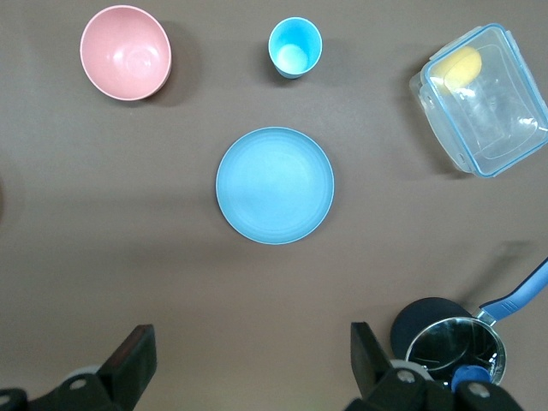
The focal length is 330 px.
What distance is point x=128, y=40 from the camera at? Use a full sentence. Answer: The depth of point x=128, y=40 is 53.0 cm.
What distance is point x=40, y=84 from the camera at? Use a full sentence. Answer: The depth of point x=40, y=84 is 55.2 cm.
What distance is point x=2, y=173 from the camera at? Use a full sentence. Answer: The depth of point x=2, y=173 is 57.5 cm.
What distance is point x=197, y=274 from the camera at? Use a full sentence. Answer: The depth of point x=197, y=274 is 61.0 cm.
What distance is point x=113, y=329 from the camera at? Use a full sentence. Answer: The depth of point x=113, y=329 is 62.7 cm.
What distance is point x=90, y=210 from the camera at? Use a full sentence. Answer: The depth of point x=90, y=210 is 58.9 cm.
